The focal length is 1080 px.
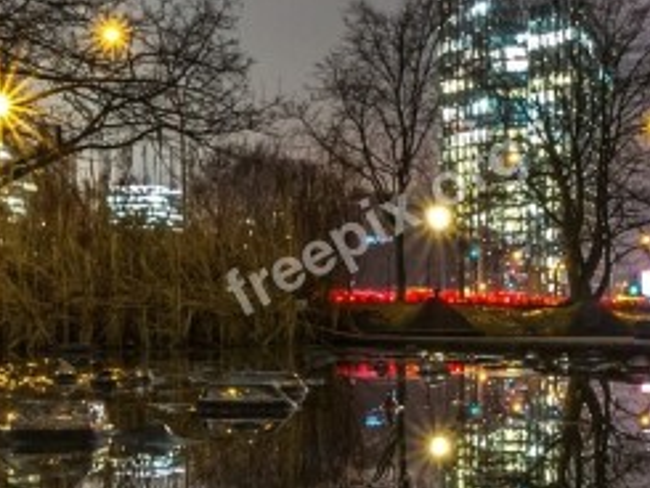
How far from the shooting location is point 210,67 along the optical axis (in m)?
17.4

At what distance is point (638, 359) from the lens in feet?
44.7

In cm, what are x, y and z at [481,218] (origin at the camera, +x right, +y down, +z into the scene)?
(701, -108, 4731)

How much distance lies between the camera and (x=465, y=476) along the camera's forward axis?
13.2 feet

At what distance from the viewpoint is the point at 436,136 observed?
1818 inches

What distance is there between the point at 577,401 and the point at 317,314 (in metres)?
8.10

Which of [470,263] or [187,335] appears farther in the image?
[470,263]

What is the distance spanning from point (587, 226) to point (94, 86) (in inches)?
1137

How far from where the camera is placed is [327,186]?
15.1 metres

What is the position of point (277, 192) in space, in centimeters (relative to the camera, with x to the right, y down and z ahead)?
(-55, -63, 1380)

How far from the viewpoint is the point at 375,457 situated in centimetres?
449

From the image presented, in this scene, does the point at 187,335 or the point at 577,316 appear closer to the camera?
the point at 187,335

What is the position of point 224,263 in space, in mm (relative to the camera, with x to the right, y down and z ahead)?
(-1116, 246, 12640)

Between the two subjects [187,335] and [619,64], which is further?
[619,64]

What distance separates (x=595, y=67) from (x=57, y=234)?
3249 cm

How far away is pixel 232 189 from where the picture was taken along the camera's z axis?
543 inches

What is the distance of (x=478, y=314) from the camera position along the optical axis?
30.6 metres

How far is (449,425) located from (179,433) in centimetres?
153

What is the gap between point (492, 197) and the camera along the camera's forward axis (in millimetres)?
41540

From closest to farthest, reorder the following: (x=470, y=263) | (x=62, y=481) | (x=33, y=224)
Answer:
(x=62, y=481)
(x=33, y=224)
(x=470, y=263)

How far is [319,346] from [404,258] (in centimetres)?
3068

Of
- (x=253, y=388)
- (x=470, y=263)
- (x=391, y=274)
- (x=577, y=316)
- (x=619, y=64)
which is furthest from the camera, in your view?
(x=470, y=263)

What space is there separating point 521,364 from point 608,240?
2889 cm
